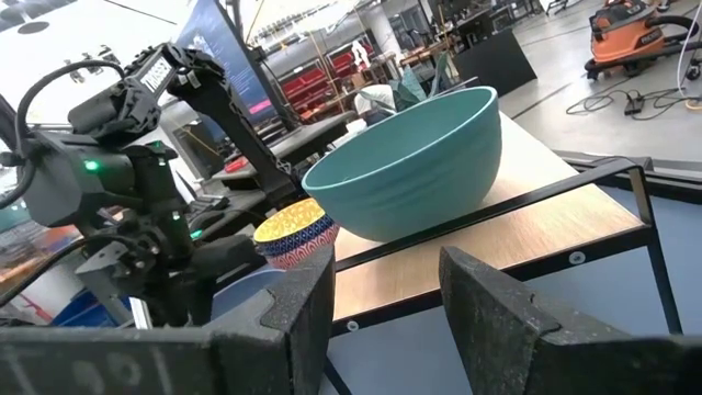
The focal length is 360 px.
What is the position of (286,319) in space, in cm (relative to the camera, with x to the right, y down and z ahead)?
(-1.3, 2.2, 6.3)

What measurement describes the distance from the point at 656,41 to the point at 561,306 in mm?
4542

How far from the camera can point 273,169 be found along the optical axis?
0.726 metres

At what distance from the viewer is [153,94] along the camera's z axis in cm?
38.5

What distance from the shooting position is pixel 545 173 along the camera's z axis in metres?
0.267

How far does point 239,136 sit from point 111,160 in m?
0.372

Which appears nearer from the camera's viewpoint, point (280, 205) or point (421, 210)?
point (421, 210)

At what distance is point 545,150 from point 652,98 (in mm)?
3585

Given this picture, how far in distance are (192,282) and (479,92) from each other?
13.29 inches

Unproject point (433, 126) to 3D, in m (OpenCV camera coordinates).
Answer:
(0.071, -0.067, 0.325)

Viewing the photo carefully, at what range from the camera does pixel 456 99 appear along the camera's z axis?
0.303 m

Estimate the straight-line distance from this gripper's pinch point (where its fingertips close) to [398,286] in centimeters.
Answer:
13.1

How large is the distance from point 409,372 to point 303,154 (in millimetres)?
1024

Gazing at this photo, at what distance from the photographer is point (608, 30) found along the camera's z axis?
137.16 inches

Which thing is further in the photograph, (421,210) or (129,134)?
(129,134)

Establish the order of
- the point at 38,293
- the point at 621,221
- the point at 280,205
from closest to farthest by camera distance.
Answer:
1. the point at 621,221
2. the point at 280,205
3. the point at 38,293

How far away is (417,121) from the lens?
33.1cm

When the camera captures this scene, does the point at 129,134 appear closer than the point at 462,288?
No

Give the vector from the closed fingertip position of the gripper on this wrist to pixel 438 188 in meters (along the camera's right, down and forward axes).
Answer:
(0.040, -0.025, 0.111)

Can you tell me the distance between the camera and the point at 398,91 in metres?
0.706

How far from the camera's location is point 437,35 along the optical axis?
5123mm

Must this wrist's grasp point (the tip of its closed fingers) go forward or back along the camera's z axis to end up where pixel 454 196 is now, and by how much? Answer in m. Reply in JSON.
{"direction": "forward", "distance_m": 0.118}

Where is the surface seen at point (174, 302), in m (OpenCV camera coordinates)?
(-0.194, 0.110, 0.373)

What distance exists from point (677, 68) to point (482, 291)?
436.7 cm

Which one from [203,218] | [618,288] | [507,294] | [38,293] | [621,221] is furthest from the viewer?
[38,293]

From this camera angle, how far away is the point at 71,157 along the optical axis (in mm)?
283

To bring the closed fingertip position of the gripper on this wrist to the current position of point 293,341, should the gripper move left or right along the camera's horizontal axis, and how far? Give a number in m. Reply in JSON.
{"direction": "left", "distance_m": 0.022}
